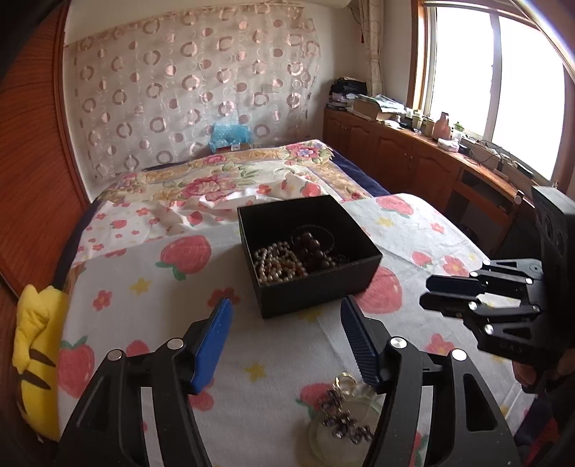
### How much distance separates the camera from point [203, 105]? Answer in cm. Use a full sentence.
Looking through the camera, point [203, 105] is about 151.5 centimeters away.

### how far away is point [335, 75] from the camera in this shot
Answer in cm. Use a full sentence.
The depth of point [335, 75] is 169.5 centimeters.

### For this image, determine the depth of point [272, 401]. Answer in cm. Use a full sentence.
Measured from the camera, point [272, 401] is 15.0 centimeters away.

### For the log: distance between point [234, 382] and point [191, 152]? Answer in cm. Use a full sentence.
The distance separating point [234, 382] and point [191, 152] is roughly 200.6 centimeters.

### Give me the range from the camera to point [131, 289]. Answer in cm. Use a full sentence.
The depth of point [131, 289] is 22.7 centimeters.

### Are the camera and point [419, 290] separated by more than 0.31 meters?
nope

